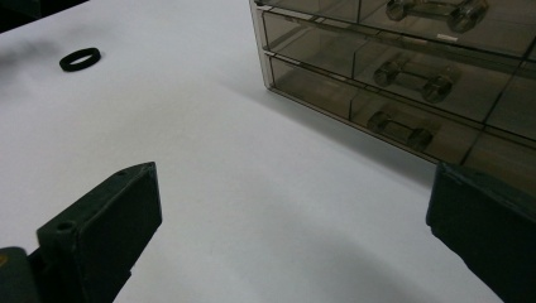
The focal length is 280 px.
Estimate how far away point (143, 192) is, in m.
0.077
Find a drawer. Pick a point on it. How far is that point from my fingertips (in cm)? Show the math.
Where the fingertips would meet: pixel (289, 167), depth ≈ 11.2 cm
Drawer: pixel (429, 134), depth ≈ 15.2 cm
Forward = object depth − fingertip depth = 15.2 − 11.2 = 4.0 cm
Right of the fingertips ≈ 8.1 cm
Down from the fingertips ≈ -1.6 cm
Distance = √(forward² + right² + down²) = √(4.0² + 8.1² + (-1.6)²) = 9.2 cm
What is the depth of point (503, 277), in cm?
6.6
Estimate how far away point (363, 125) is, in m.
0.186
